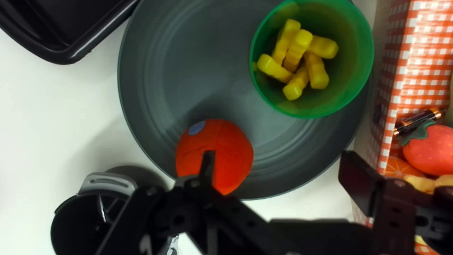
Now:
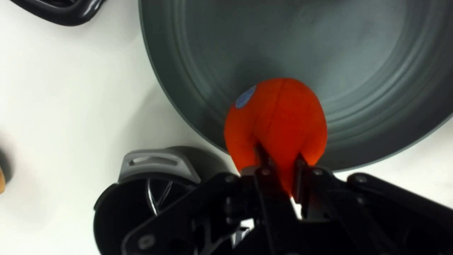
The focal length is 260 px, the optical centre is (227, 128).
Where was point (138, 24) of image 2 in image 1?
[113, 69]
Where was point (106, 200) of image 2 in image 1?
[66, 208]
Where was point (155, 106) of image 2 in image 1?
[118, 131]
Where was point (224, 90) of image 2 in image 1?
[174, 129]
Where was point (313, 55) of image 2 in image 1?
[242, 114]
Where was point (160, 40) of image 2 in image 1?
[129, 88]
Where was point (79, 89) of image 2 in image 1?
[53, 108]
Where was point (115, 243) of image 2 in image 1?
[67, 240]
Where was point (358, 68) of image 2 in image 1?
[272, 128]
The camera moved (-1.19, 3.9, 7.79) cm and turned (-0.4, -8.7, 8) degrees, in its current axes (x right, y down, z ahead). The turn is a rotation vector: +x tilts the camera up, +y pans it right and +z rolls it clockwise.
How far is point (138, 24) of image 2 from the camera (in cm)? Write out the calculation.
Same point in image 1: (113, 69)
Lens distortion: small
With the camera's turn undone = (113, 69) rotated by (0.4, 8.7, -8) degrees = (151, 83)
Shift in y = 83 - 24 = 59 px
Pixels from centre = 83 - 128 = -45 px
Depth = (focal length * move down - pixels from centre * move ahead) / shift = (260 * 3.9 - (-45) * 7.79) / 59 = (1014 - (-350.55)) / 59 = 1364.55 / 59 = 23.1 cm
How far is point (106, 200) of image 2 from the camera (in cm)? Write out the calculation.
Same point in image 1: (66, 208)
Lens distortion: small
With the camera's turn undone = (66, 208) rotated by (0.4, 8.7, -8) degrees = (128, 218)
Shift in x = 128 - 106 = 22 px
Pixels from centre = 128 - 227 = -99 px
Depth = (focal length * move right - pixels from centre * move ahead) / shift = (260 * (-1.19) - (-99) * 7.79) / 22 = (-309.4 - (-771.21)) / 22 = 461.81 / 22 = 21.0 cm
